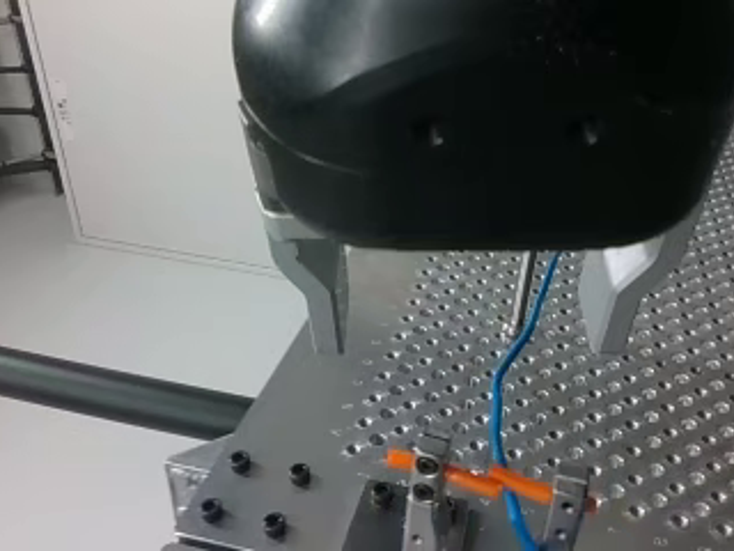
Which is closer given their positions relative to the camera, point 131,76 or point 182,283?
point 131,76

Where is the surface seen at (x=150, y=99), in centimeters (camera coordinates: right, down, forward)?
(-48.1, -39.1, 160.6)

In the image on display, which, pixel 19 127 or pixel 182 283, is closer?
pixel 182 283

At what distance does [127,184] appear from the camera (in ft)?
5.74

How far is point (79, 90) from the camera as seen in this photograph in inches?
64.53

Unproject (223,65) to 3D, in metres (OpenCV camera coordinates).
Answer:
(-0.302, -0.444, 1.513)

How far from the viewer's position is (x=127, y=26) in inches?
59.86

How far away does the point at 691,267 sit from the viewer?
1.701ft

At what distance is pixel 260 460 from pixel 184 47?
4.399 ft

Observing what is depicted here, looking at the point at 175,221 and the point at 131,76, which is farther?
the point at 175,221

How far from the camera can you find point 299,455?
1.150ft

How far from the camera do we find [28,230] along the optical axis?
6.388 feet

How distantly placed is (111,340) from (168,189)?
0.40 metres

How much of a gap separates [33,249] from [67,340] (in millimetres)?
428

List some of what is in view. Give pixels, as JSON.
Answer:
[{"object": "thin blue cable", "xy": [498, 379]}]

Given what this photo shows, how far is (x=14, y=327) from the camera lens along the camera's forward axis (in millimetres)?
1595

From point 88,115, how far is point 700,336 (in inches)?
61.06

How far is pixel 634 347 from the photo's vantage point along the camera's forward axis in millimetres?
430
